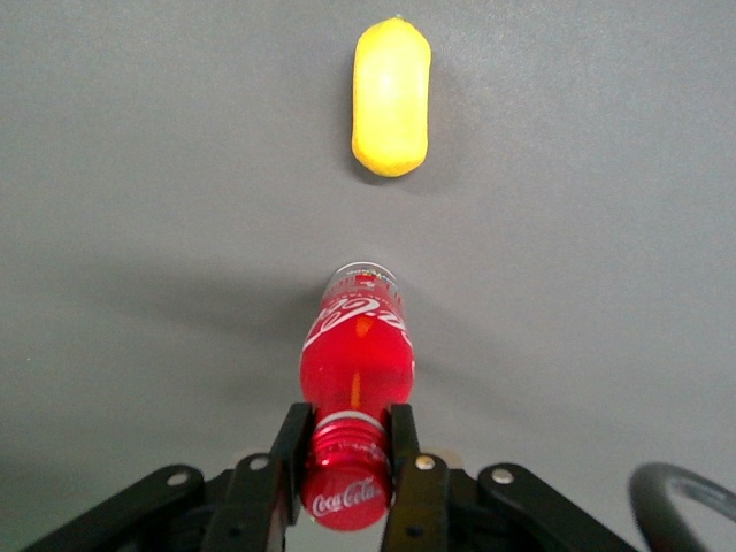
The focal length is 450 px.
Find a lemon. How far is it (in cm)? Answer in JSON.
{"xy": [392, 51], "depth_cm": 22.6}
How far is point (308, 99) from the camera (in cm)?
27.3
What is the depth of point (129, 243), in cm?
29.5
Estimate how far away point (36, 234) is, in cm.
29.3
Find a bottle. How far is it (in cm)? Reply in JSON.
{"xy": [357, 353], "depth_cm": 16.9}
